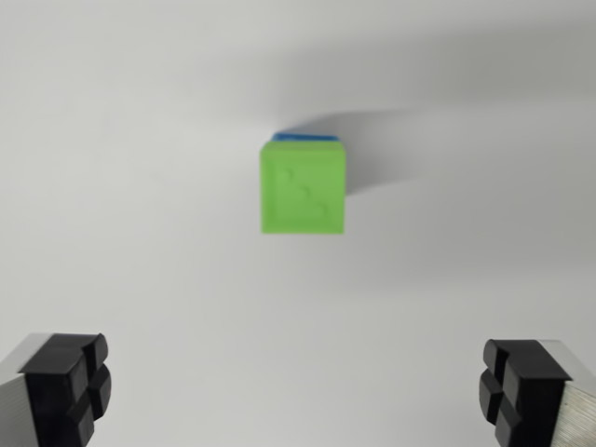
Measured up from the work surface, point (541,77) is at 0.0 inches.
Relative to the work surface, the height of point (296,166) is 4.2 inches.
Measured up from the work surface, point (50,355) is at 12.1 inches.
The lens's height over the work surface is 15.6 inches.
